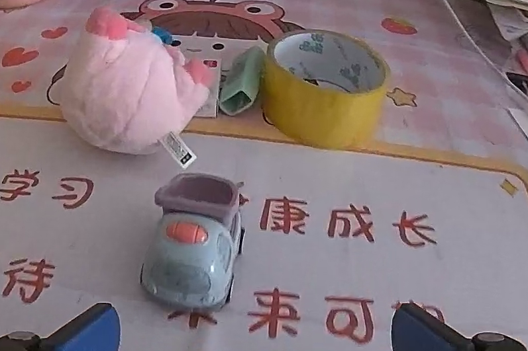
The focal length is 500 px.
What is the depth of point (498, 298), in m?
0.24
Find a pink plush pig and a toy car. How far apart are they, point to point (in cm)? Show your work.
Pink plush pig: pixel (132, 84), depth ≈ 25.2 cm
Toy car: pixel (195, 250), depth ≈ 20.5 cm
Offset in the image plane ≈ 9.0 cm
Depth offset = 25.2 - 20.5 = 4.7 cm
Straight-line distance = sqrt(offset in the image plane^2 + depth offset^2) = sqrt(9.0^2 + 4.7^2) = 10.2 cm
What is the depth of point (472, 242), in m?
0.27
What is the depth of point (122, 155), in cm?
29.8
